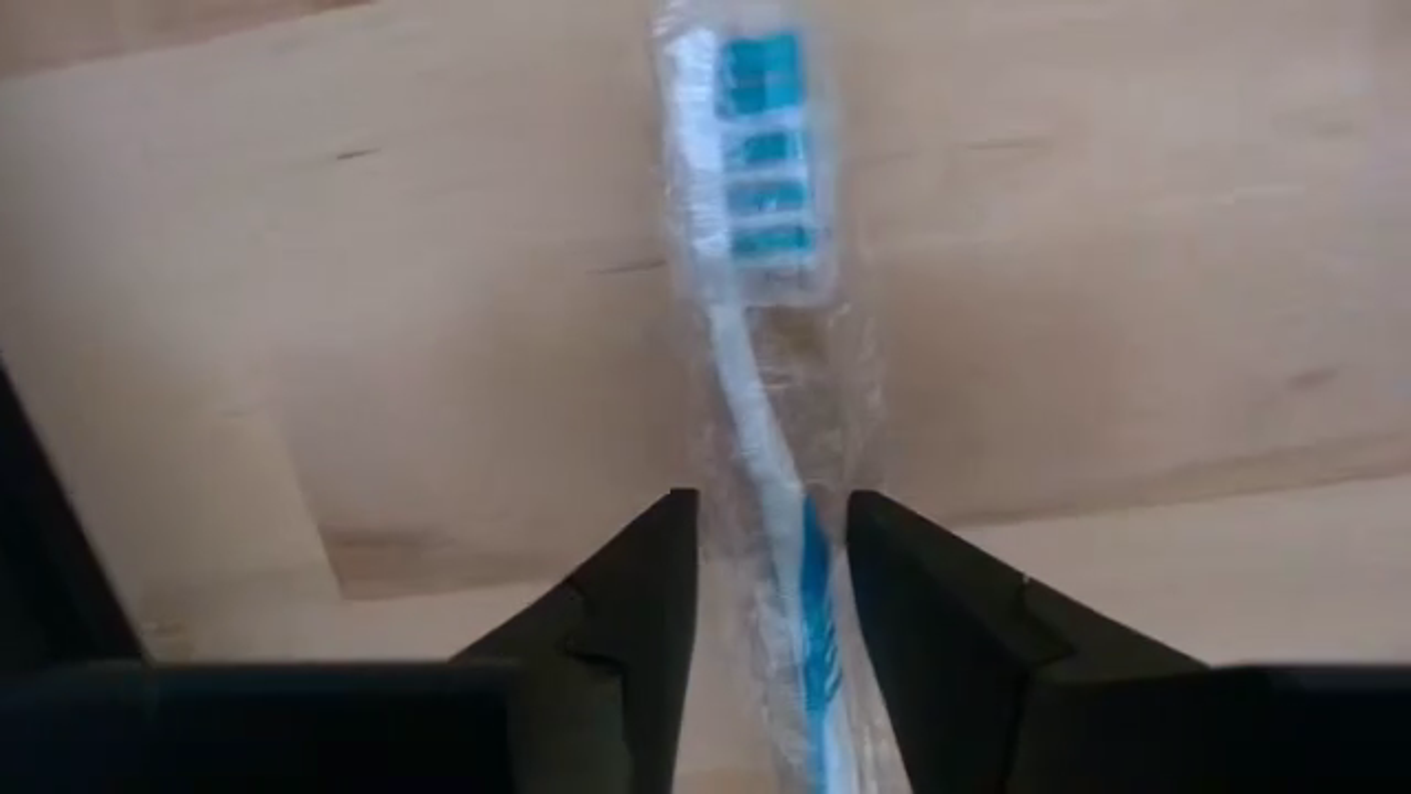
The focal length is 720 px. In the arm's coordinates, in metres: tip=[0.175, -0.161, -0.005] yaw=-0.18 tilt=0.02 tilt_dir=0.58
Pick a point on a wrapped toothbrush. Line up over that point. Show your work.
Wrapped toothbrush: pixel (761, 331)
Going straight down, the gripper lands at: (776, 524)
Error right in the picture ≈ -0.002 m
Error up in the picture ≈ 0.030 m
Picture right, in the arm's axes = (cos(yaw), sin(yaw)) = (cos(-0.18), sin(-0.18)) = (0.984, -0.179)
Picture up, in the arm's axes = (-sin(yaw), cos(yaw)) = (0.179, 0.984)
Move = error right × picture right + error up × picture up = -0.002 × (0.984, -0.179) + 0.030 × (0.179, 0.984) = (0.003, 0.030) m
Goal = tip + move = (0.175, -0.161) + (0.003, 0.030) = (0.178, -0.131) m
Distance to move = √(0.003² + 0.030²) = 0.030 m
Lined up to begin with (within 0.02 m)? 0.030 ≥ 0.02, so no
